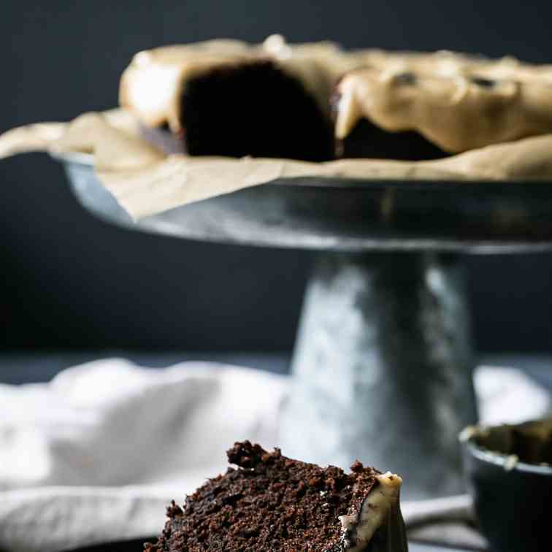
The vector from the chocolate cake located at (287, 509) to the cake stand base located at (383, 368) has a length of 21 centimetres.
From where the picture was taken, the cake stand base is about 74 centimetres away.
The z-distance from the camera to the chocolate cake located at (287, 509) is 53 centimetres.
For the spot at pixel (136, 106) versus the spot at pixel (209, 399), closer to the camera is the spot at pixel (136, 106).
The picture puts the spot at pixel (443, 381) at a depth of 74 centimetres.
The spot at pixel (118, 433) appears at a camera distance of 80 centimetres.
